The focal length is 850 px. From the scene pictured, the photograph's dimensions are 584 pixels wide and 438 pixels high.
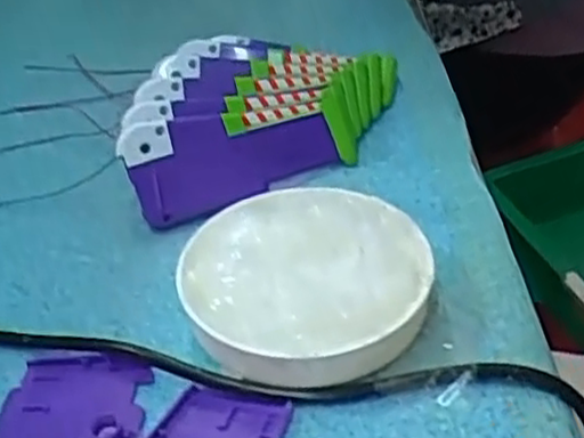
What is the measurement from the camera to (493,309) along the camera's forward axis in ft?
1.207

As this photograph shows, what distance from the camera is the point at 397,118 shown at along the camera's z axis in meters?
0.490

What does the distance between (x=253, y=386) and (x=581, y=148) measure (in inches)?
22.50

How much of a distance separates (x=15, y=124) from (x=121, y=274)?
6.13 inches

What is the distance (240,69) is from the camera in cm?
47.9

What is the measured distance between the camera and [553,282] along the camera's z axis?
26.75 inches

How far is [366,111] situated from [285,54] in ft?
0.192

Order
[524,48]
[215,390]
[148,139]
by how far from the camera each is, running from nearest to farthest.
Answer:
[215,390] < [148,139] < [524,48]

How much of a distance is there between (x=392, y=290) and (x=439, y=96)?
0.644ft

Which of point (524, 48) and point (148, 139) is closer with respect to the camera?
point (148, 139)

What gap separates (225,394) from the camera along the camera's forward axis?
1.120 ft

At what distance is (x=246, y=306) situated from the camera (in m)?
0.340

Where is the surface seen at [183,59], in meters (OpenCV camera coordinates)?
(-0.060, -0.088, 0.472)

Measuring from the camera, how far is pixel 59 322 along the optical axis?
1.258 ft

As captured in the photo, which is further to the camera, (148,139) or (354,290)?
(148,139)

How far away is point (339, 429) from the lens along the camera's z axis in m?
0.326

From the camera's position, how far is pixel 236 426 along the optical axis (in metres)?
0.332

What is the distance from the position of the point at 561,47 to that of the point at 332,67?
39.0 cm

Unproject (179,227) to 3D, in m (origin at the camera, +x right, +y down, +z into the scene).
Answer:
(-0.056, 0.004, 0.426)

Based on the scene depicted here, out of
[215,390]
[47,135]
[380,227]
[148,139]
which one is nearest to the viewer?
[215,390]

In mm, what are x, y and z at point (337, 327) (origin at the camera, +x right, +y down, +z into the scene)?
(18, 43, 332)

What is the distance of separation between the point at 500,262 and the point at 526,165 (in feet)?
1.401

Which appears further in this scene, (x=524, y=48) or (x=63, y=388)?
(x=524, y=48)
